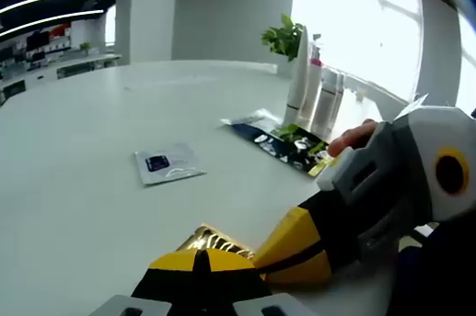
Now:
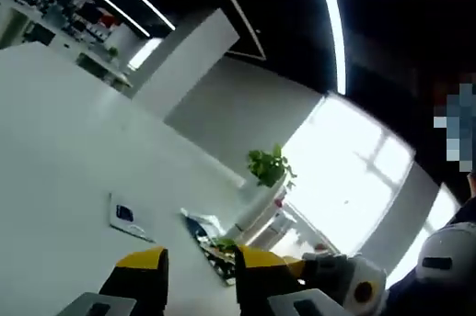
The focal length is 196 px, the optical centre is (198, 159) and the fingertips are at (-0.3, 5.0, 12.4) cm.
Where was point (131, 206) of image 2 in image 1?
[161, 152]
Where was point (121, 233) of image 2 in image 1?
[160, 186]
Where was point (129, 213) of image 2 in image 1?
[162, 160]
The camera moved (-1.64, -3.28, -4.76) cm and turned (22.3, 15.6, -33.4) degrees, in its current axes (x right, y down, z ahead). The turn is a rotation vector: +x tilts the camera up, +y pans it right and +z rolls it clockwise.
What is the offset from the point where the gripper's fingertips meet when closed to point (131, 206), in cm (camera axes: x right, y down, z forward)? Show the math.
In image 1: (161, 152)
Lens distortion: too large to triangulate
Depth ≈ 25.0 cm
Right of the camera ≈ -9.2 cm
Down from the camera ≈ 6.3 cm
Offset = (right, down, depth) - fingertips = (-9.2, 6.3, 25.0) - (-0.3, 5.0, 12.4) = (-8.9, 1.3, 12.6) cm
Would closing now pinch that exact spot? no
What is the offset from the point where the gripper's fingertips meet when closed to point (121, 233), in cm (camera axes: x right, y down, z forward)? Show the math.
In image 1: (160, 186)
Lens distortion: too large to triangulate
Depth ≈ 19.1 cm
Right of the camera ≈ -8.5 cm
Down from the camera ≈ 8.1 cm
Offset = (right, down, depth) - fingertips = (-8.5, 8.1, 19.1) - (-0.3, 5.0, 12.4) = (-8.2, 3.1, 6.7) cm
Would closing now pinch that exact spot? no
